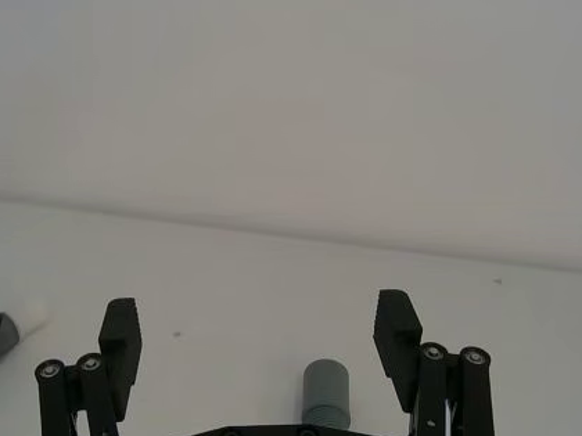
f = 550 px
Does pixel 352,330 lie farther from the camera than pixel 140,222?
No.
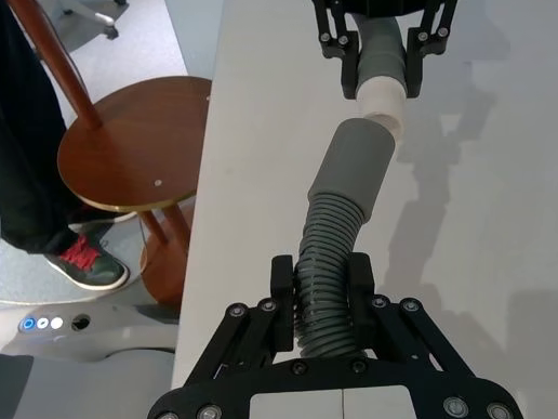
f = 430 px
Does pixel 15,295 lie farther from the camera than pixel 10,73?
Yes.
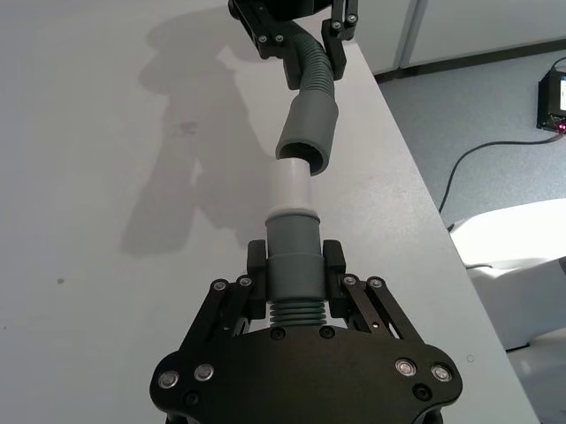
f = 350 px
Does pixel 66,140 lie farther from the camera than pixel 28,249?
Yes.
